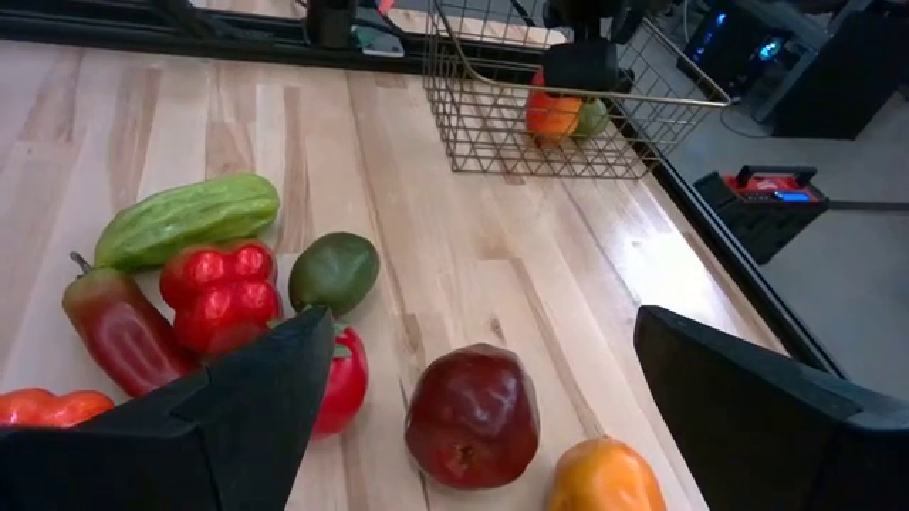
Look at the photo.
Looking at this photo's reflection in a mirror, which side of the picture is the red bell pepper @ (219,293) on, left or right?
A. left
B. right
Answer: B. right
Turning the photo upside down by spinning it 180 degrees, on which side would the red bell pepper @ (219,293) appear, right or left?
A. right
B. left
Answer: A. right
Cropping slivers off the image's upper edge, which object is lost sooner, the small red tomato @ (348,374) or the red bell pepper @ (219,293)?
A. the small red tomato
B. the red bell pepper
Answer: B. the red bell pepper
